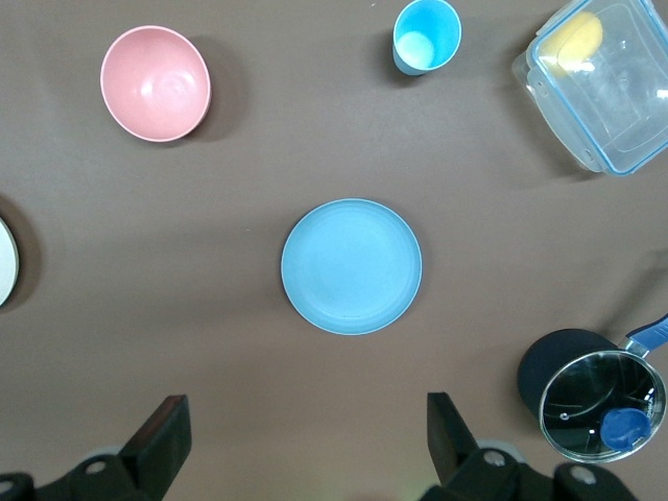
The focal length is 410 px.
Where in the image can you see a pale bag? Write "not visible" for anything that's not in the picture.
not visible
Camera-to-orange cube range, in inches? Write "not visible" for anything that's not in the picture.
not visible
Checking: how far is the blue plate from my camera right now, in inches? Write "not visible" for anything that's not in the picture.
Approx. 23.3 inches
